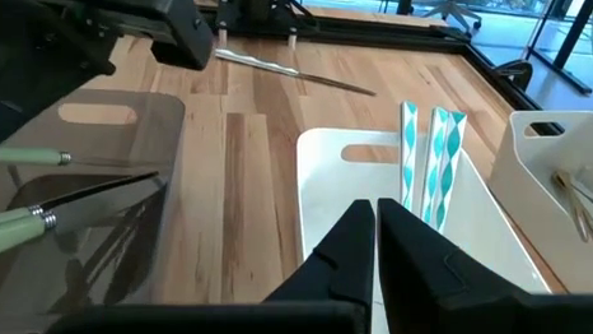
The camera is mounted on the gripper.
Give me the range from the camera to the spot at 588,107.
251.7 cm
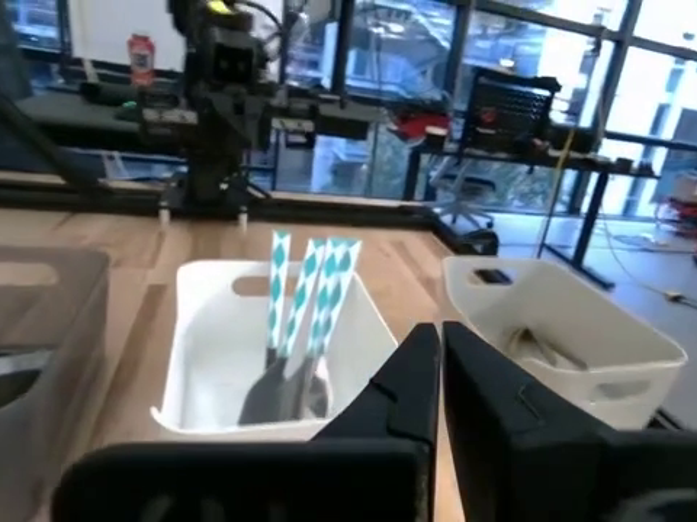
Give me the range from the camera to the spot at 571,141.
246.7 cm
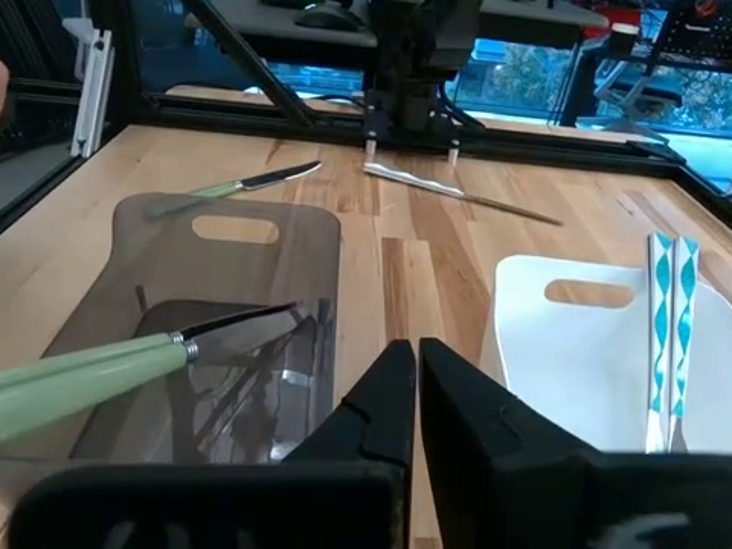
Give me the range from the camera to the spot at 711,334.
28.5 cm
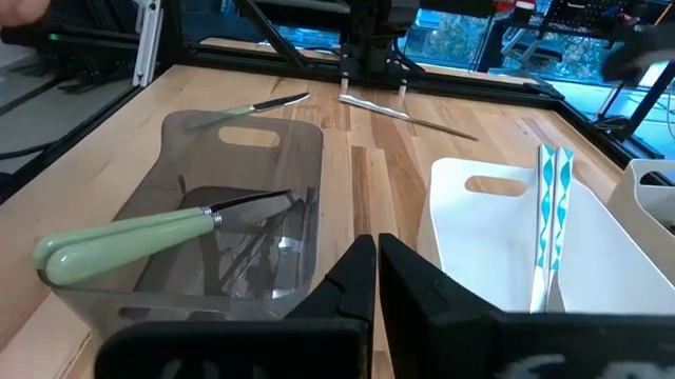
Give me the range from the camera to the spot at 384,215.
35.6 cm
